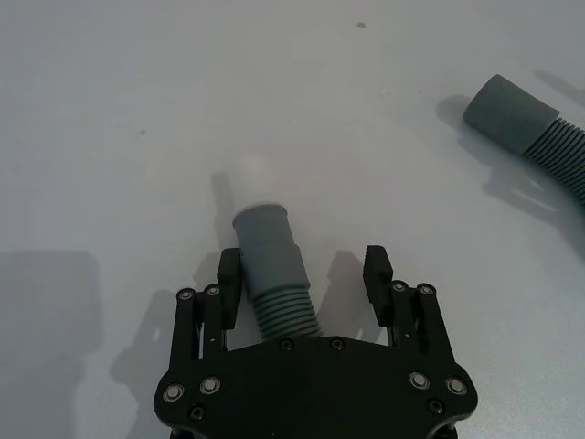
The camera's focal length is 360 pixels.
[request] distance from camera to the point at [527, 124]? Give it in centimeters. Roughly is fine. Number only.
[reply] 20
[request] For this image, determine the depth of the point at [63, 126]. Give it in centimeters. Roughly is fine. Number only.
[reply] 18
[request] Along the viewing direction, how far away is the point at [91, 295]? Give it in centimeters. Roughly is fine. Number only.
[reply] 16
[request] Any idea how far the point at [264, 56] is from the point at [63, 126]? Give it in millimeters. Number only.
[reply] 122
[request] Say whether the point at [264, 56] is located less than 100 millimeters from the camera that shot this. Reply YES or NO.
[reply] NO
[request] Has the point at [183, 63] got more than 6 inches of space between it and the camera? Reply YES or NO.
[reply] YES
